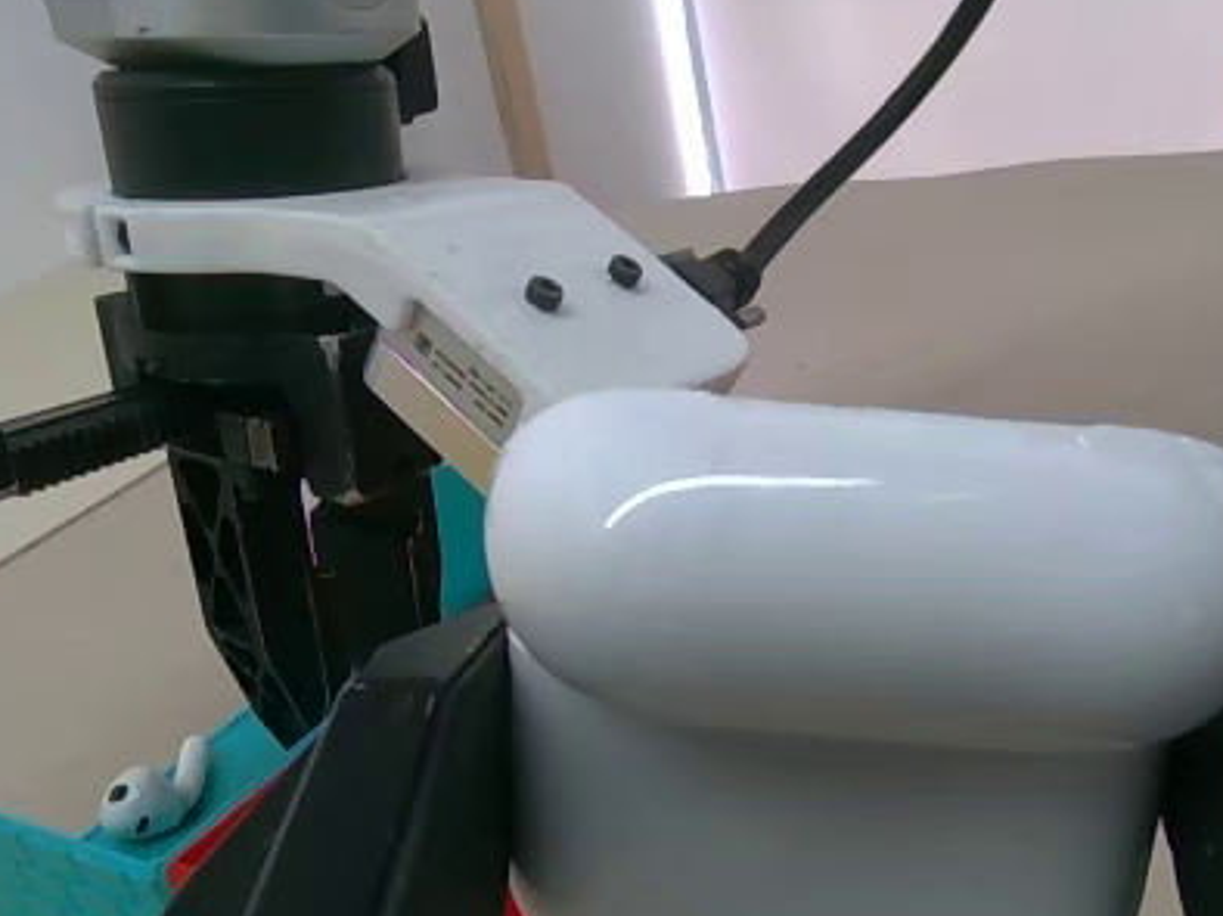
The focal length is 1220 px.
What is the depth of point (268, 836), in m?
0.07
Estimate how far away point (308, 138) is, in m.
0.19
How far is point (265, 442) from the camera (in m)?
0.19
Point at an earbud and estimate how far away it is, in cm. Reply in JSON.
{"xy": [147, 802], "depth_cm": 24.2}
